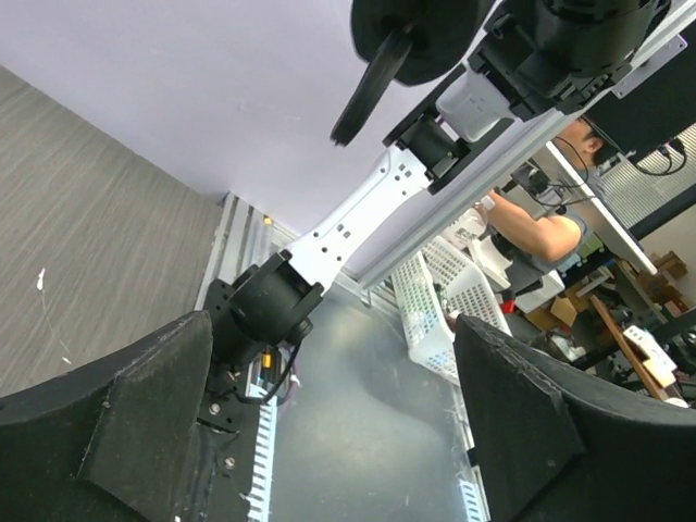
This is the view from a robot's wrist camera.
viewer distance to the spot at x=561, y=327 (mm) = 4222
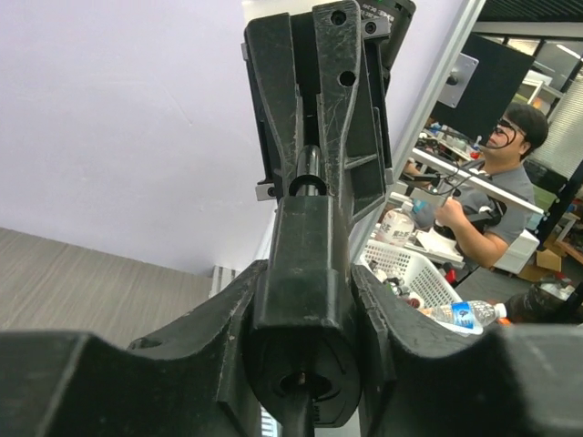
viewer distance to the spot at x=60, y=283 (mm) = 722
